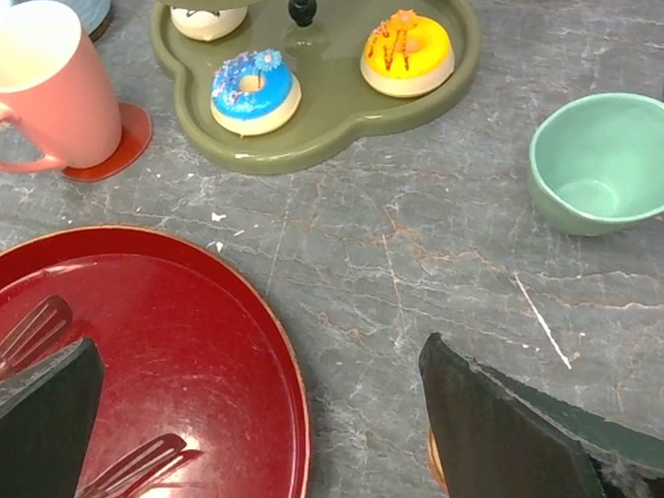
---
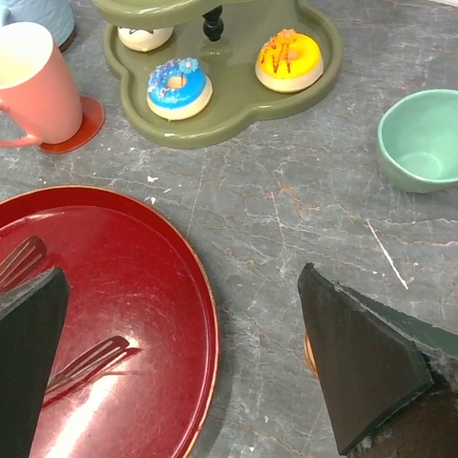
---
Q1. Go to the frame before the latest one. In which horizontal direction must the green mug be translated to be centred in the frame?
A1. left

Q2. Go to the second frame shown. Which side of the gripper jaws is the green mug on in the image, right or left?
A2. right

